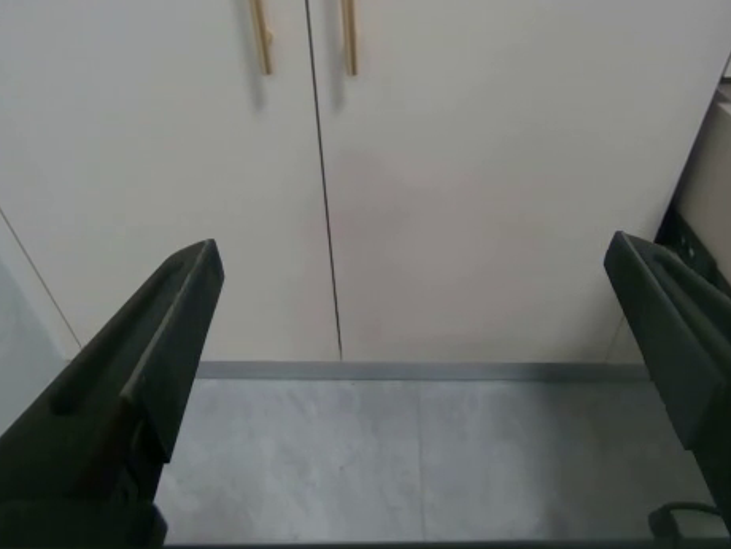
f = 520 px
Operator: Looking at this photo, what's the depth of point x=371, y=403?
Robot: 82cm
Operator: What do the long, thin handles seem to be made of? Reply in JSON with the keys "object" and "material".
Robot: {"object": "handles", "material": "metal"}
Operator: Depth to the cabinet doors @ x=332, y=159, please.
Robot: 55cm
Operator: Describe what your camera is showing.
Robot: Two dark gripper jaws are spread apart in front of a closed pair of pale cabinet doors with gold-coloured handles, above a grey floor.
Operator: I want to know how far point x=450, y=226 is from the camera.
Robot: 60cm
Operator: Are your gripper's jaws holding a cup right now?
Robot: No, there is nothing between the jaws.
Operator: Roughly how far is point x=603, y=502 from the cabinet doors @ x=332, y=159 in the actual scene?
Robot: 58cm
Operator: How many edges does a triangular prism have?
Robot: Nine edges
